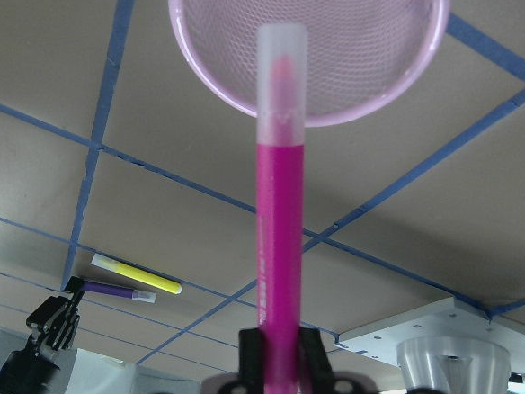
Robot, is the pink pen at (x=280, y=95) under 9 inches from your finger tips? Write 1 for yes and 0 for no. 1
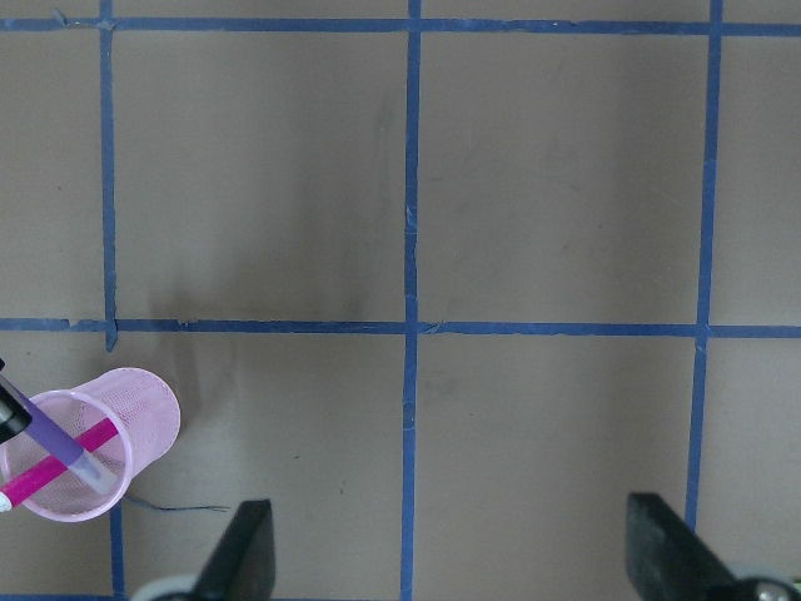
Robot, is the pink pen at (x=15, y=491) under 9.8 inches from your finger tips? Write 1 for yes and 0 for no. 0
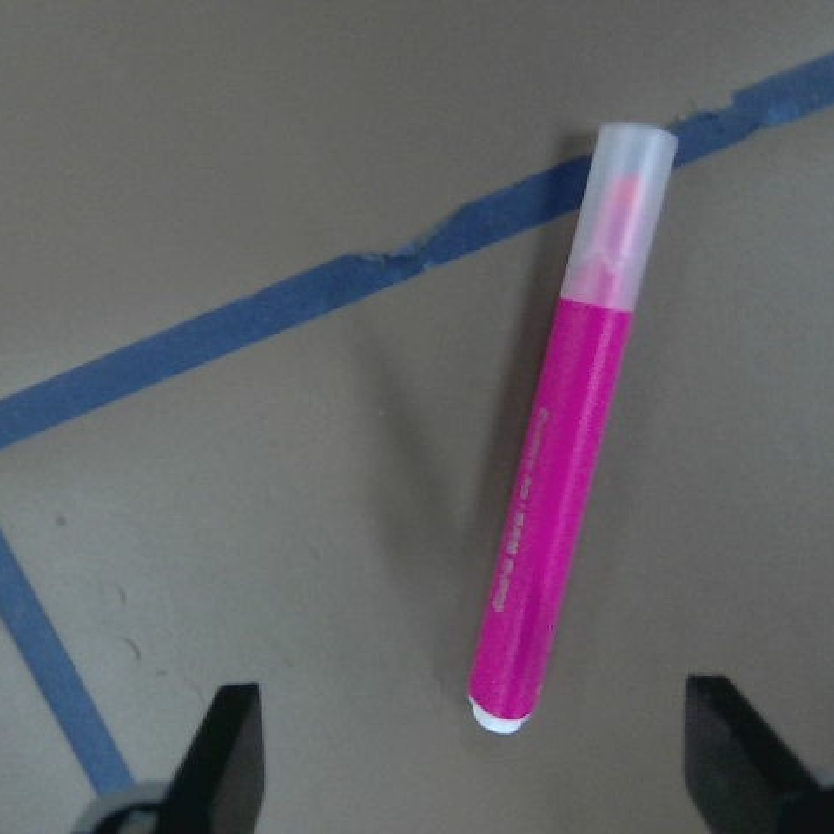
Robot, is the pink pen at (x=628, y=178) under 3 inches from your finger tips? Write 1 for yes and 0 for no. 0
